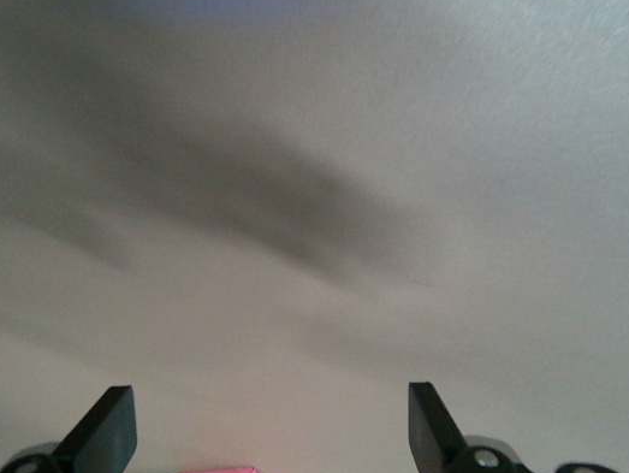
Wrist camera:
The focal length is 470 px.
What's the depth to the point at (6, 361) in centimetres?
27.1cm
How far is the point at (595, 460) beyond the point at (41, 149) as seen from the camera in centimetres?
7.1cm
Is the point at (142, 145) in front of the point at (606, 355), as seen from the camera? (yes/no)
yes
